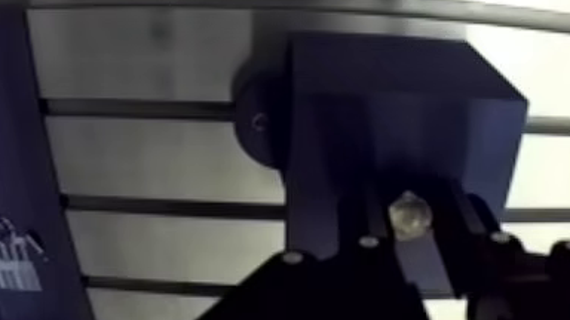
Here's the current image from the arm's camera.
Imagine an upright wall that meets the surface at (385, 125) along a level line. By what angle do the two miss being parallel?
85°
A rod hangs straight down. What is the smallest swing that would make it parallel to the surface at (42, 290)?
89°
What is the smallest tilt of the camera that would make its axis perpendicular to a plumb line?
63°
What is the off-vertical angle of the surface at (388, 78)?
1°
